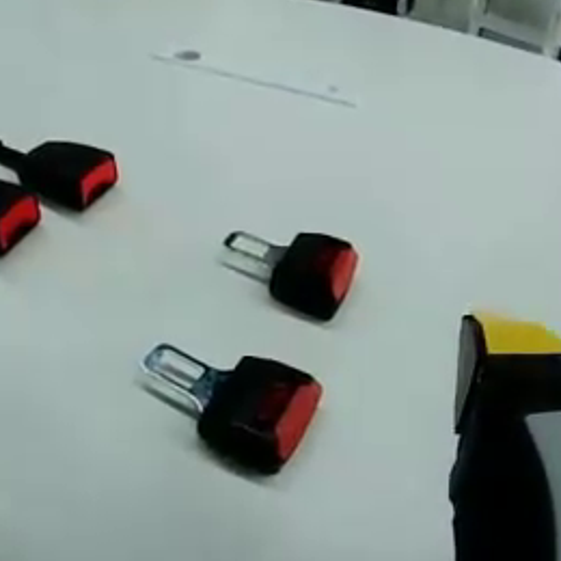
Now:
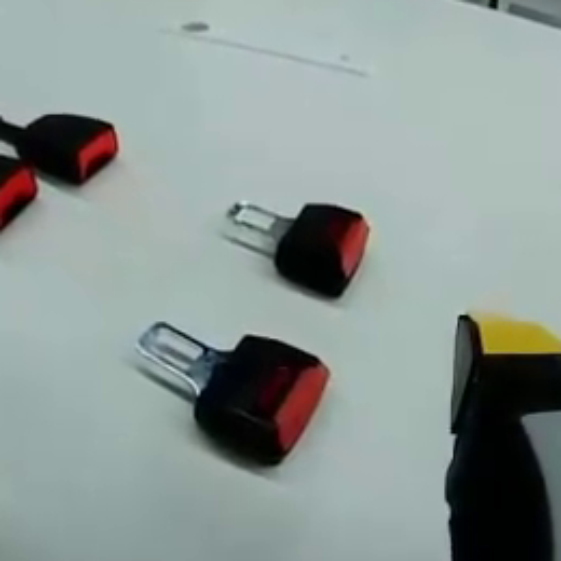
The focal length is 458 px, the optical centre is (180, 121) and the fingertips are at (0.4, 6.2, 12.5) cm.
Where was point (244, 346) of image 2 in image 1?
[243, 365]
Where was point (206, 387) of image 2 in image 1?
[208, 403]
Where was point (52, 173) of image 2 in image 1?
[55, 200]
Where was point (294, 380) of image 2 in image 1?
[291, 396]
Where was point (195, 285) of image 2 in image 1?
[192, 309]
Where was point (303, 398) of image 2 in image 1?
[298, 412]
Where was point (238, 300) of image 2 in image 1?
[234, 324]
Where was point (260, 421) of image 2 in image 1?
[260, 433]
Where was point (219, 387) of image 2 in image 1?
[220, 403]
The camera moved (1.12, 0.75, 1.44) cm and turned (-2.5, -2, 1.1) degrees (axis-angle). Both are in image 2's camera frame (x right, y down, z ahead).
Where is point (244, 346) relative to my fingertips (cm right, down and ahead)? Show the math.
Same point in image 1: (243, 365)
Lens distortion: too large to triangulate
Depth by eye ≈ 18.9 cm
Right of the camera ≈ 2.9 cm
Down from the camera ≈ 10.3 cm
Offset = (right, down, depth) - fingertips = (2.9, 10.3, 18.9) - (0.4, 6.2, 12.5) = (2.5, 4.1, 6.4) cm
Between the fingers? no
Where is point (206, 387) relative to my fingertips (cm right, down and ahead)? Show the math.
Same point in image 1: (208, 403)
Lens distortion: too large to triangulate
Depth by eye ≈ 17.8 cm
Right of the camera ≈ 1.1 cm
Down from the camera ≈ 11.8 cm
Offset = (right, down, depth) - fingertips = (1.1, 11.8, 17.8) - (0.4, 6.2, 12.5) = (0.7, 5.6, 5.3) cm
Between the fingers? no
